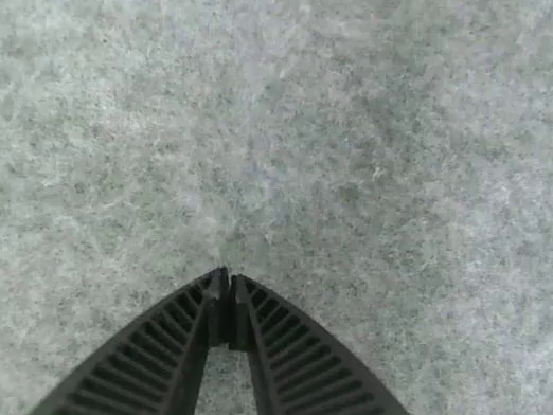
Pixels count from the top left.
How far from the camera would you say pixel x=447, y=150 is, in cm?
14.3
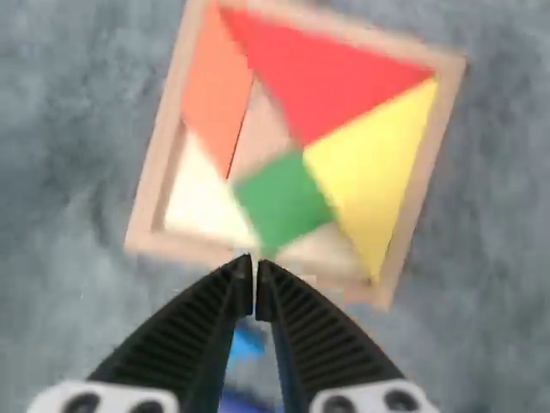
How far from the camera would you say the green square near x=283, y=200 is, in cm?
17.3
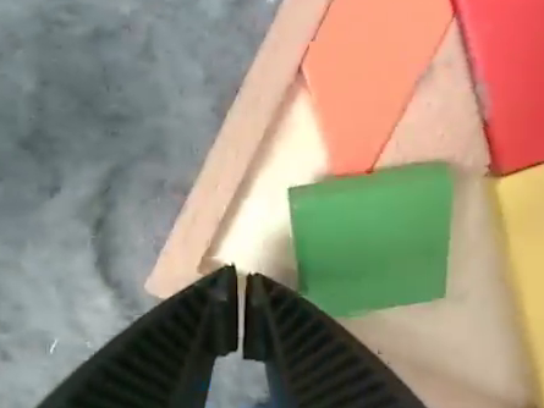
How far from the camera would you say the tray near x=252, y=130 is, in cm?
13.1
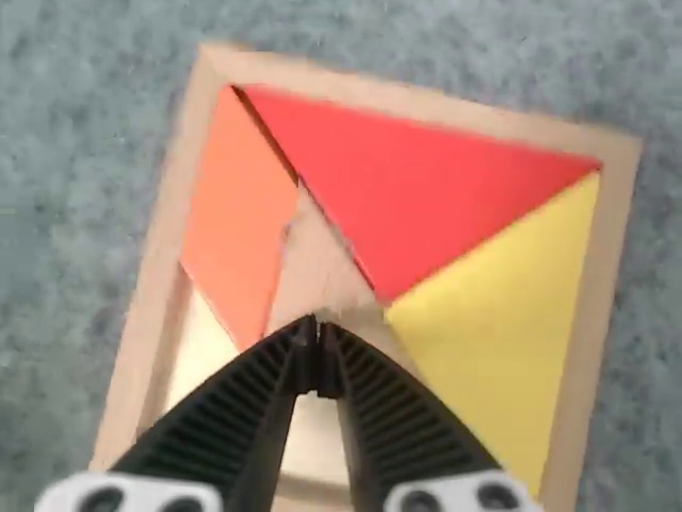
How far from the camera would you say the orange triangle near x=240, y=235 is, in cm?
13.3
